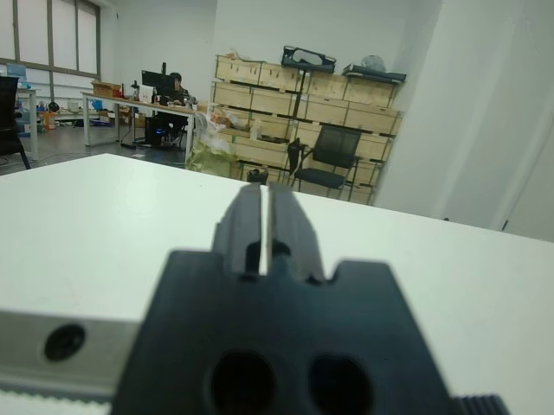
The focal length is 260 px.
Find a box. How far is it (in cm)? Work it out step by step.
Location: (108, 90)
Opposite edges: (93, 87), (119, 91)
Size in the image = √((119 − 93)² + (91 − 87)²) = 26 px
Real size ≈ 29.6 cm
Distance from the camera = focal length × real size ÷ size in the image = 260 × 29.6 ÷ 26 = 296.0 cm
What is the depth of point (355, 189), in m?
2.472
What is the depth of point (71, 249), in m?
0.282
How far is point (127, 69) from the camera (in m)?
3.963
